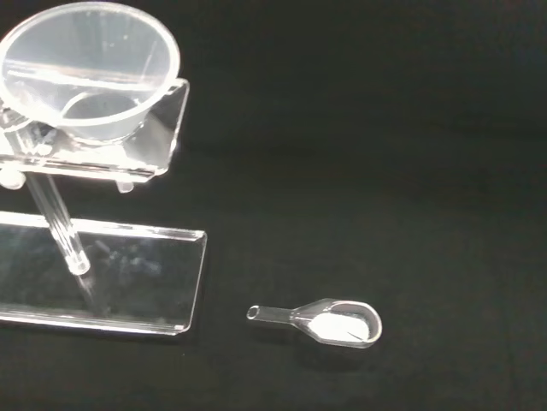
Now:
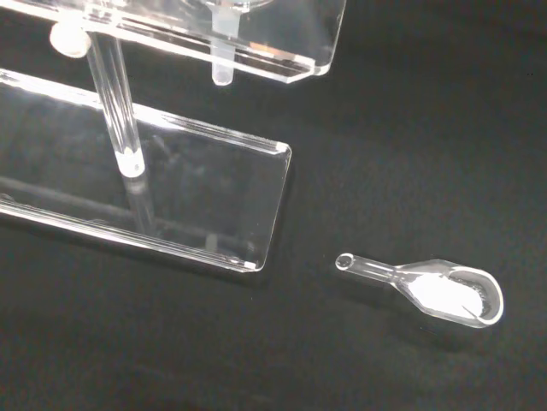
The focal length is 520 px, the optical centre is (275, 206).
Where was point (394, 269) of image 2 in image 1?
[293, 312]
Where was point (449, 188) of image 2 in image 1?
[335, 245]
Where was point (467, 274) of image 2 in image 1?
[348, 306]
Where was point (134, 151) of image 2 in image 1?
[78, 255]
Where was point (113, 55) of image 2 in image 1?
[49, 186]
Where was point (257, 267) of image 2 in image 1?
[184, 328]
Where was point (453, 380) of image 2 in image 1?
[350, 393]
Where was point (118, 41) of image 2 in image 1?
[50, 176]
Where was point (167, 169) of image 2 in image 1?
[108, 265]
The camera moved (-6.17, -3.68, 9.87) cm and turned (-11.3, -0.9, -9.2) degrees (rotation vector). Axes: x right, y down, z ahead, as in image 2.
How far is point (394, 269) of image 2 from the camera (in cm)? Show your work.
Same point in image 1: (293, 312)
Lens distortion: small
Without the rotation = (293, 312) rotated by (11.3, 0.9, 9.2) degrees = (292, 211)
Disparity in x = 292 - 394 = -102 px
Pixels from centre = 292 - 275 = 17 px
Depth = (focal length * move right - pixels from centre * move ahead) / disparity = (520 * (-6.17) - 17 * 9.87) / (-102) = (-3208.4 - 167.79) / (-102) = -3376.19 / (-102) = 33.1 cm
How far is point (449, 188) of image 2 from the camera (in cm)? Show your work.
Same point in image 1: (335, 245)
Lens distortion: small
Without the rotation = (335, 245) rotated by (11.3, 0.9, 9.2) degrees = (345, 152)
Disparity in x = 345 - 449 = -104 px
Pixels from centre = 345 - 275 = 70 px
Depth = (focal length * move right - pixels from centre * move ahead) / disparity = (520 * (-6.17) - 70 * 9.87) / (-104) = (-3208.4 - 690.9) / (-104) = -3899.3 / (-104) = 37.5 cm
